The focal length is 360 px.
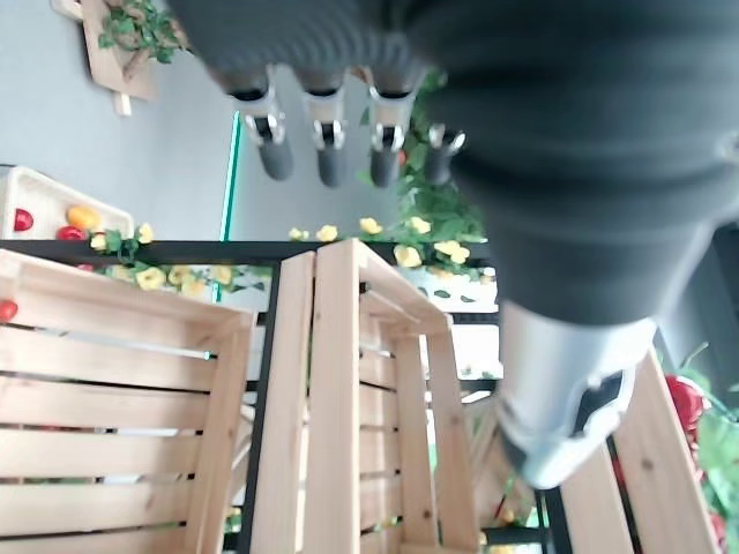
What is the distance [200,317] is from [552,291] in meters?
0.795

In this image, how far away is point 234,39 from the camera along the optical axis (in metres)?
0.076

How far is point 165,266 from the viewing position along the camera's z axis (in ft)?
1.893

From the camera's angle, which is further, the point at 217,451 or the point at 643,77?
the point at 217,451

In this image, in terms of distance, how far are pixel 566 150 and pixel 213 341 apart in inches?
34.75

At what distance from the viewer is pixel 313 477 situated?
0.389m

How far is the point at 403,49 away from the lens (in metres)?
0.070

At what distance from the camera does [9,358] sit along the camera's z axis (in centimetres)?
58.9

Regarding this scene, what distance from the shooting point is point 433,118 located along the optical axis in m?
0.075

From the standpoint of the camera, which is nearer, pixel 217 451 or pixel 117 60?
pixel 217 451

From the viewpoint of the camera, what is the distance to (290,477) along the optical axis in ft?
1.314

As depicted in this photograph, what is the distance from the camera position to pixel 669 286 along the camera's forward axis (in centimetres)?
7.4

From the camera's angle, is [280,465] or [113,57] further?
[113,57]

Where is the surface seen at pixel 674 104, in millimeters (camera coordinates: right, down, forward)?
(42, -28, 51)

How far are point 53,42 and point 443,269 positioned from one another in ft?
5.056

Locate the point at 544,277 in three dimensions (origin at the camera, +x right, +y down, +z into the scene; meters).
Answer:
(0.037, -0.004, 0.080)

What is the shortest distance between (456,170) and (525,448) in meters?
0.094

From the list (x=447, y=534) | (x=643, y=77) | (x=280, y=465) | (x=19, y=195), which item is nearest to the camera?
(x=643, y=77)

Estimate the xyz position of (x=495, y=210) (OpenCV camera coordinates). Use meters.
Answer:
(0.025, -0.018, 0.076)

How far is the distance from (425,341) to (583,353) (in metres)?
0.693

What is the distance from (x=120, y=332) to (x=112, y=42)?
53.83 inches

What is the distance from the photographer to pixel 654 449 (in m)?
0.389

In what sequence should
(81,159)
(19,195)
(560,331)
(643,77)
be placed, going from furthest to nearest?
(81,159), (19,195), (560,331), (643,77)
